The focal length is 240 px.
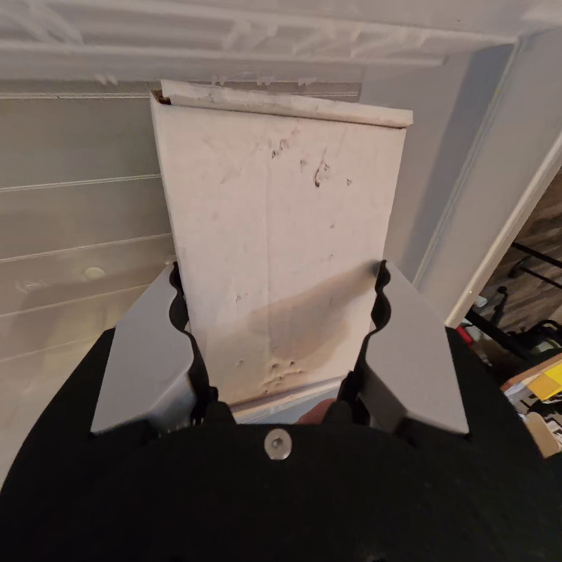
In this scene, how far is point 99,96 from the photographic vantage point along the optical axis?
0.346ft

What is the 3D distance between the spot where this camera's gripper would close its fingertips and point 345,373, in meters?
0.086

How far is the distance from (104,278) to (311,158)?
5.74 inches

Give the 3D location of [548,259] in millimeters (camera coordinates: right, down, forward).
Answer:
(1428, -113, 1256)

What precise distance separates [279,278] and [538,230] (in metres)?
2.778

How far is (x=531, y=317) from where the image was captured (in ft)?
10.815

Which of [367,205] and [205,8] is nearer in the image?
[205,8]

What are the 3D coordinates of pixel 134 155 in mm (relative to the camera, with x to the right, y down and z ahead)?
(-75, -65, 121)

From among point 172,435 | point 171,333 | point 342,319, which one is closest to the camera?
point 172,435

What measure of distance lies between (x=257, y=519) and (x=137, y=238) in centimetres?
15.0

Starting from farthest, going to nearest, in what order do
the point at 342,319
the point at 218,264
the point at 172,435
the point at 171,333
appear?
the point at 342,319, the point at 218,264, the point at 171,333, the point at 172,435

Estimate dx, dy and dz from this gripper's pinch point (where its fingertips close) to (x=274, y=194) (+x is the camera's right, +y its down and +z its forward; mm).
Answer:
(-3, -22, -53)

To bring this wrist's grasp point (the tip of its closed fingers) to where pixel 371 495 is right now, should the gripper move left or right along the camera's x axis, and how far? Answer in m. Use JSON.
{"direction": "right", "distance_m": 0.016}

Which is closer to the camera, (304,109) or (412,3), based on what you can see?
(412,3)

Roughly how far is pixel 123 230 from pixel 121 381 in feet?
0.348

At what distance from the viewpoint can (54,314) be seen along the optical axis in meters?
0.153

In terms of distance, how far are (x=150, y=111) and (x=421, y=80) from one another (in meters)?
0.163

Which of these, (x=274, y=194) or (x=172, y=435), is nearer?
(x=172, y=435)

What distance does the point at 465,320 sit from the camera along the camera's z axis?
2252 millimetres

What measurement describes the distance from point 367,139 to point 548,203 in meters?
2.561

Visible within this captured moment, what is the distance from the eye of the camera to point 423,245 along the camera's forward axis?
0.194m

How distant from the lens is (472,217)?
0.371 feet

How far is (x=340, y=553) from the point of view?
3.7cm

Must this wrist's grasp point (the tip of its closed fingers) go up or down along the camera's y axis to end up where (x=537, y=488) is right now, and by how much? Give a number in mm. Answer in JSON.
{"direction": "down", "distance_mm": 56}

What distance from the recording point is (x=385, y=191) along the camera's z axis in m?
0.115

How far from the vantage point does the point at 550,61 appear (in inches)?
2.84

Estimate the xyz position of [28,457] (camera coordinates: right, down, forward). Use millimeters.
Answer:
(-54, 38, 50)
